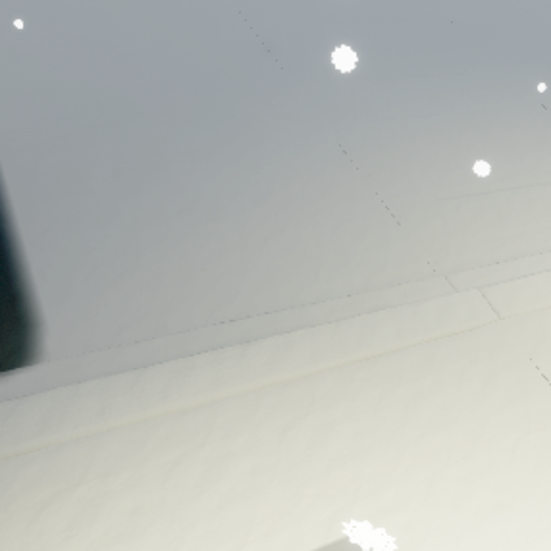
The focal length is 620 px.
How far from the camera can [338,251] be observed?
17.1 ft

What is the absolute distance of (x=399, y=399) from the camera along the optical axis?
3.81 metres

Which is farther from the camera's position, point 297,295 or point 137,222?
point 137,222

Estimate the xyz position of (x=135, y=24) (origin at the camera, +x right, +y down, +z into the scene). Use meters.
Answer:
(-1.41, -2.65, 7.72)

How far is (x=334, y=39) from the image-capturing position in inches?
320

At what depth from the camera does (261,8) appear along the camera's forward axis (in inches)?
334

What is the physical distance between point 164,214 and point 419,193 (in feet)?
7.65

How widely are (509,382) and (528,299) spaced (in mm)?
881

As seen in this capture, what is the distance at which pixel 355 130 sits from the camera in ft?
21.9

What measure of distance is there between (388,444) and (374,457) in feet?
0.44

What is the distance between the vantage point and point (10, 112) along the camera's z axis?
6.19 metres

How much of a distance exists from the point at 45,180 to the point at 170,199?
95cm

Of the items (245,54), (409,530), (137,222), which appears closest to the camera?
(409,530)

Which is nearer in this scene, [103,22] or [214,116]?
[214,116]

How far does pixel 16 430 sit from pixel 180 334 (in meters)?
1.19

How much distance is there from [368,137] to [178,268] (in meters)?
2.74

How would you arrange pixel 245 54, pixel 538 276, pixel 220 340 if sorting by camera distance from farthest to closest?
1. pixel 245 54
2. pixel 538 276
3. pixel 220 340

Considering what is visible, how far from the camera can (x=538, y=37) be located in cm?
915

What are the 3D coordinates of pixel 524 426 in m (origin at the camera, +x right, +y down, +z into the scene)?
(1.62, 0.97, 3.70)

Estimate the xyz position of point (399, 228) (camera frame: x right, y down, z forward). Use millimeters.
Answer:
(1127, -409, 5539)

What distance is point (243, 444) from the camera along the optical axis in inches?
138

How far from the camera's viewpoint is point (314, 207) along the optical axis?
564 centimetres

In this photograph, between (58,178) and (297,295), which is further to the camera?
(58,178)
